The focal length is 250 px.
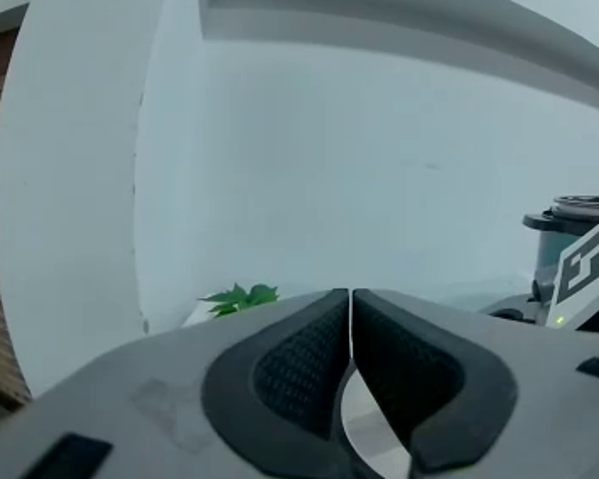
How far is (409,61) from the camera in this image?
0.480 meters

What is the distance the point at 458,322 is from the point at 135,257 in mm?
433

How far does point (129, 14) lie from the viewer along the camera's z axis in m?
0.293

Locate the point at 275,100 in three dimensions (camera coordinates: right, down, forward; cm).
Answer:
(-6.0, -30.0, 50.5)

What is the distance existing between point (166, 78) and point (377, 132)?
450 mm

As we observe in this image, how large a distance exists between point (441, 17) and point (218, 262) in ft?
2.780

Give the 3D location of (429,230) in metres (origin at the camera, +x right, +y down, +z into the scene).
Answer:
(0.316, -0.011, 0.584)

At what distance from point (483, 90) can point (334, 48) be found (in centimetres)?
43.2

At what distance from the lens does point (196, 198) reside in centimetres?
55.3

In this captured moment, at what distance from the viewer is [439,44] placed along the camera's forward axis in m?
0.466

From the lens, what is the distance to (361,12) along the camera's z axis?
44.6cm

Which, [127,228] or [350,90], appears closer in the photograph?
[127,228]

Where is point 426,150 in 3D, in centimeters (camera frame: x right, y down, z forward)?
(30.4, -20.4, 53.7)

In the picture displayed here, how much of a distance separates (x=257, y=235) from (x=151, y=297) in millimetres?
243

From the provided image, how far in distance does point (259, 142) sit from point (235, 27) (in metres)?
0.287

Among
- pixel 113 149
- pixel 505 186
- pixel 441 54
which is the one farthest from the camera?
pixel 505 186

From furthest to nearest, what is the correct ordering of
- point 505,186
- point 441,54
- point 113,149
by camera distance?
point 505,186
point 441,54
point 113,149

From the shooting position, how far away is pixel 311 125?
20.48 inches

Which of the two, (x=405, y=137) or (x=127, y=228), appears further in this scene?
(x=405, y=137)

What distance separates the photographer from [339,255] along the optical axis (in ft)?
1.936

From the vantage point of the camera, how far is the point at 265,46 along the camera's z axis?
0.472 metres

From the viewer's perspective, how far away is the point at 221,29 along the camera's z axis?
1.505 ft

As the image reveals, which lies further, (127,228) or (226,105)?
(226,105)
